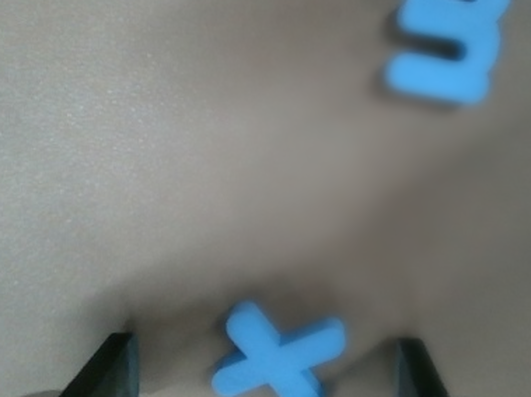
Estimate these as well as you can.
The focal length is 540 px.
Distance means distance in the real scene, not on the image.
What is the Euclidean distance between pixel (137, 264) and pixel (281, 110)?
5.7 centimetres
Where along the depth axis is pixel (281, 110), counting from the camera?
13.8 centimetres
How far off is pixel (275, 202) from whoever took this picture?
14.4 centimetres
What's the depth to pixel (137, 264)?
15.1 centimetres
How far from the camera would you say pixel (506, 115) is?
13.4 centimetres
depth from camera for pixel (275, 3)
13.2 centimetres
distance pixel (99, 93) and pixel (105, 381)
7.2 centimetres
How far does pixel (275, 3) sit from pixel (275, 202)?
5.1 centimetres
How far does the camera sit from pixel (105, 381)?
13.6 centimetres
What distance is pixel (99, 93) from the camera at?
14.1 centimetres
